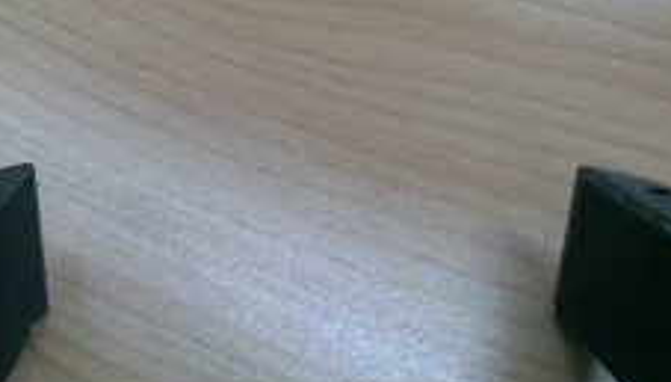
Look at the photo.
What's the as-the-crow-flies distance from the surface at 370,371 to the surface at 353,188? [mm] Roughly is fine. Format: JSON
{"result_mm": 31}
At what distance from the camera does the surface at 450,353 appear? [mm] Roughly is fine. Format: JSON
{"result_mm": 102}
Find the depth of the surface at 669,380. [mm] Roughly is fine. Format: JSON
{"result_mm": 78}
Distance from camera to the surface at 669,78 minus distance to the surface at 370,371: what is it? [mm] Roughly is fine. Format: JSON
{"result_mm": 32}
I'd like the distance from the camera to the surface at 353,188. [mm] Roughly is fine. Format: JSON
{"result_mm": 112}
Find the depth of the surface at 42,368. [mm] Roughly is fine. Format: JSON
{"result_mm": 93}
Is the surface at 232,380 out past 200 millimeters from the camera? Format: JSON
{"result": false}
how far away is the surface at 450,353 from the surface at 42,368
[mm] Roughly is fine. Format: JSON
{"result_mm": 62}
